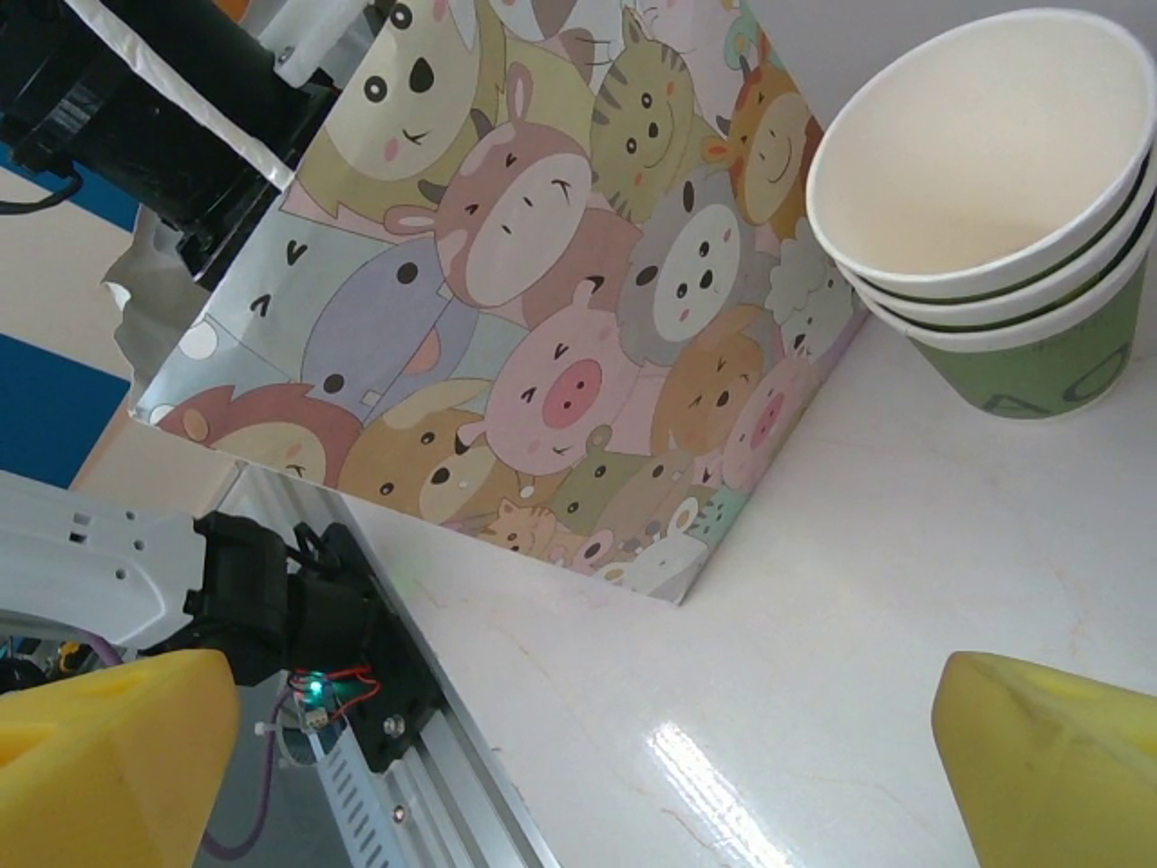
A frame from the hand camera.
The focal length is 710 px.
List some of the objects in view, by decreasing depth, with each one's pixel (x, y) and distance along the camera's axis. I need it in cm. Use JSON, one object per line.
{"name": "green paper cup", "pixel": [1053, 364], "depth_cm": 23.2}
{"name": "green paper cup", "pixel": [991, 154], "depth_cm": 22.9}
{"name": "green paper cup", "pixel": [1060, 288], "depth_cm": 19.3}

